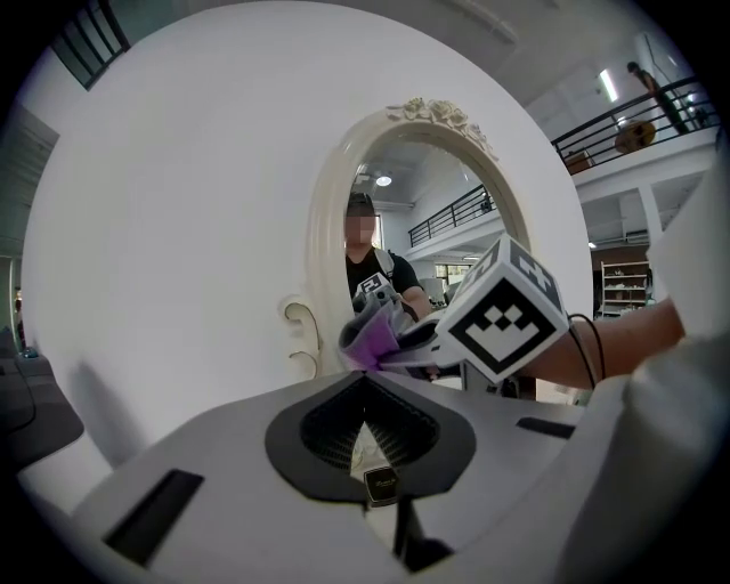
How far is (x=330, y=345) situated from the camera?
8.10 inches

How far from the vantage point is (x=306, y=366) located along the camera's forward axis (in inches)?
7.93

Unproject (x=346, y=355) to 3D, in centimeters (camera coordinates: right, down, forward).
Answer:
(-1.9, 7.3, 18.2)

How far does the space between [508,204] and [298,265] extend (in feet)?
1.661

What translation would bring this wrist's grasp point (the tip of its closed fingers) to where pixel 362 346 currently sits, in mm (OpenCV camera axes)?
(-10, 9, 72)

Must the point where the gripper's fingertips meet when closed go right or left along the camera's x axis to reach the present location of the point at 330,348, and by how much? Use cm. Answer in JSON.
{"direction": "left", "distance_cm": 5.0}

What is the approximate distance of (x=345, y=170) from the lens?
0.211 m

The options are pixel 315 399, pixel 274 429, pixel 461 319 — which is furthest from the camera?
pixel 461 319

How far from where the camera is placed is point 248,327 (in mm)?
184

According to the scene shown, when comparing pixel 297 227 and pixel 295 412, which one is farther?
pixel 297 227

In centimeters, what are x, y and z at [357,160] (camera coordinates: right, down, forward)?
(-0.9, -18.8, 21.6)

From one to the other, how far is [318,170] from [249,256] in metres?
0.146

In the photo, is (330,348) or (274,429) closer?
(274,429)

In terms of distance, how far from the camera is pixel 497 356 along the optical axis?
0.291ft

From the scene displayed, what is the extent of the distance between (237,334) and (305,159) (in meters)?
0.248

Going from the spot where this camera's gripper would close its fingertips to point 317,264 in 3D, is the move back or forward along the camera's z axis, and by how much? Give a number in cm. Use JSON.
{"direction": "forward", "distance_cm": 9.2}

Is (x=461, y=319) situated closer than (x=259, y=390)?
Yes

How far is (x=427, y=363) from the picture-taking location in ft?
0.456

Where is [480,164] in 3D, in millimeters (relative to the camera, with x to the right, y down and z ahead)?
(294, -312, 326)

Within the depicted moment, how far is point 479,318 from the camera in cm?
9.0

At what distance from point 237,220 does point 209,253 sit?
5.5cm

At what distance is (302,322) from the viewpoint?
0.200 metres

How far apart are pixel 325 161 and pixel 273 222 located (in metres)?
0.114

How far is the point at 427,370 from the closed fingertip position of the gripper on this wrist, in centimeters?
7.0

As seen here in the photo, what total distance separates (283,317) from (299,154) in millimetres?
223

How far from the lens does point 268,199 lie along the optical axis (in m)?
0.188

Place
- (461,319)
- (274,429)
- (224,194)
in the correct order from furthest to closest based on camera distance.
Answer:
1. (224,194)
2. (461,319)
3. (274,429)
